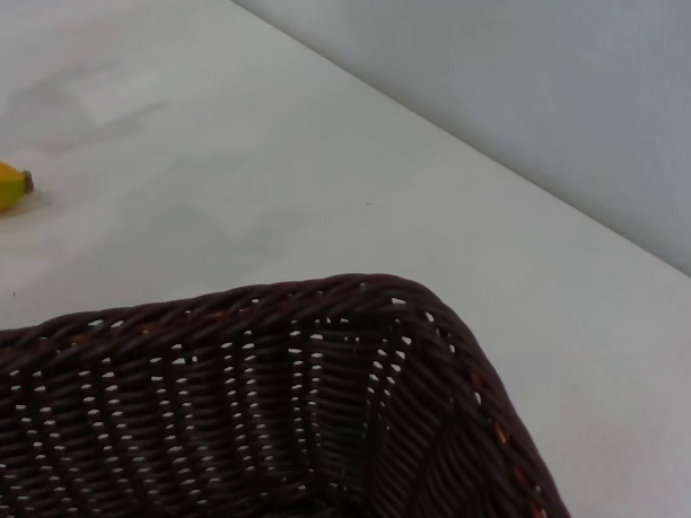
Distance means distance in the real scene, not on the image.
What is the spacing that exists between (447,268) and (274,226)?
11.6 cm

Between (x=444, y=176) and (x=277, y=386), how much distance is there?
0.852ft

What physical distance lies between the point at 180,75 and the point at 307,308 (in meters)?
0.383

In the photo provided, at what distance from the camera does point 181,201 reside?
18.38 inches

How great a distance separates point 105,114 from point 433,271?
289 mm

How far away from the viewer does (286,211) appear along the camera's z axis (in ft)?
1.513

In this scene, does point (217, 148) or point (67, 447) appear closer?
point (67, 447)

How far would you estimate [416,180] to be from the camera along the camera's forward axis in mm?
486

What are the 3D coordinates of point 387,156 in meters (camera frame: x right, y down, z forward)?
(0.031, -0.076, 0.504)

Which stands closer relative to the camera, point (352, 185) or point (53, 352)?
point (53, 352)

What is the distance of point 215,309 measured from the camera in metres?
0.252

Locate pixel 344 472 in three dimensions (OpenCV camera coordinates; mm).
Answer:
(0, 98, 314)

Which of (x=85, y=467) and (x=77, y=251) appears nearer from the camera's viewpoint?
(x=85, y=467)

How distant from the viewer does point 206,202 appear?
467mm

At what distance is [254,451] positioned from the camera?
296mm

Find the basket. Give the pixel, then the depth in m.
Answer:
(262, 419), 0.285 m

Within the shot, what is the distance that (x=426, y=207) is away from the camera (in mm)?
467

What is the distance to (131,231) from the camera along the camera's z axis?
1.465 ft
